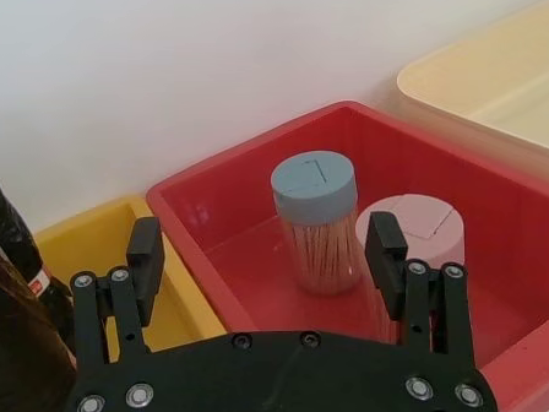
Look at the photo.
Taking the point at (446, 292) as the closer one, how much farther is the point at (276, 157)? No need to be exact.
23 centimetres.
How far is the point at (371, 33) from where the picture was taken? No need to be exact.
40 centimetres.
Which of the two, the point at (60, 301) or the point at (175, 386), is further from the camera?
The point at (60, 301).
how far past the point at (267, 263) is the point at (547, 19), depth-wise
No need to be exact.
11 centimetres.
